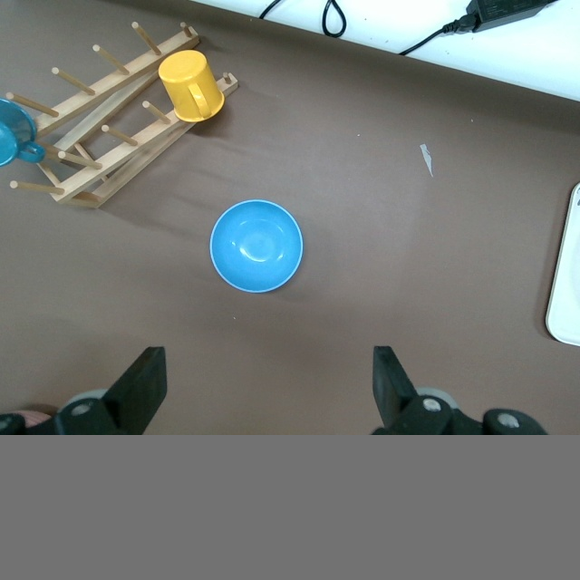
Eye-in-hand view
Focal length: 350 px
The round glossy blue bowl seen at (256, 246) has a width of 13.7 centimeters.
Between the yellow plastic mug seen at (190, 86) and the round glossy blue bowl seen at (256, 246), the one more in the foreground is the yellow plastic mug.
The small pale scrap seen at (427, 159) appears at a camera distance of 55.9 centimeters.
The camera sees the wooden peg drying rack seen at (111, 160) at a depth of 48.8 centimeters.
